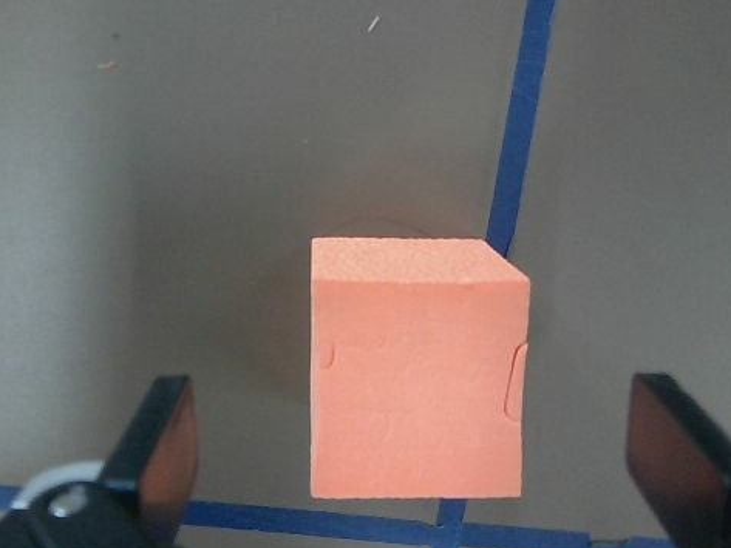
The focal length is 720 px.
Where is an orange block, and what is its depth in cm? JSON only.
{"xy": [418, 337], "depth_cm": 19.6}
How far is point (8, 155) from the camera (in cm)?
23.9
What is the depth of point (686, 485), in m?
0.118
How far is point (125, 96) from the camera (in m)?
0.239
